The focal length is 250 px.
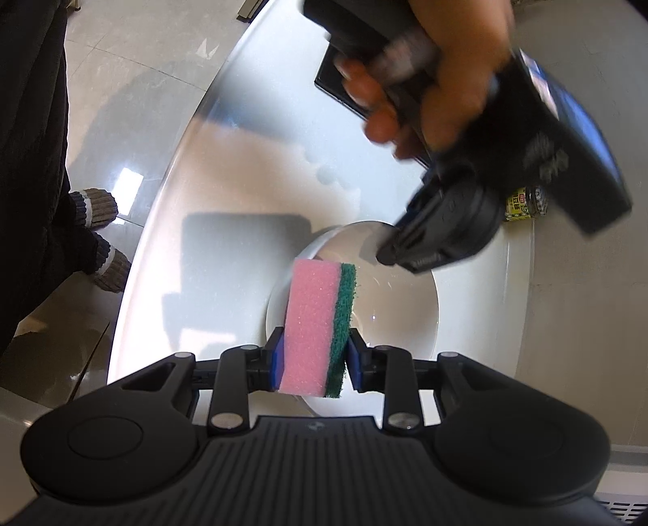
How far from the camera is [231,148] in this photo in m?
0.19

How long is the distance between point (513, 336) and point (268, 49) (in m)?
0.59

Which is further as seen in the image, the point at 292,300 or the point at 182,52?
the point at 182,52

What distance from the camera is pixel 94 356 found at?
62.5cm

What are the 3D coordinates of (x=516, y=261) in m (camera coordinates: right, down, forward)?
(0.400, -0.015, 0.443)

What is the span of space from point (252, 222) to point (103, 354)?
2.742 feet

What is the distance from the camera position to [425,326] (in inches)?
8.63

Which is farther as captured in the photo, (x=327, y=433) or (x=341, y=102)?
(x=341, y=102)

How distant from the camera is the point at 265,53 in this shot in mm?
202

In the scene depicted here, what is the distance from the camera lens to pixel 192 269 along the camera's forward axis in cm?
17.6

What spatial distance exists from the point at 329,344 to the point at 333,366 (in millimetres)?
11

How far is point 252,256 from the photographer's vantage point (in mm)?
200

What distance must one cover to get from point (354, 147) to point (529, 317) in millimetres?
445

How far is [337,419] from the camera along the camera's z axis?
0.06m

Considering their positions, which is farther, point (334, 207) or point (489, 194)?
point (334, 207)

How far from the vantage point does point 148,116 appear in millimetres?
735

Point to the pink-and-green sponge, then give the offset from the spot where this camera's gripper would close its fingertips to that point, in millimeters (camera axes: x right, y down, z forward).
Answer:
(320, 324), offset (0, -9, 2)

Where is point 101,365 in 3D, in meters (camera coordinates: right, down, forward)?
(-0.699, 0.313, 0.635)
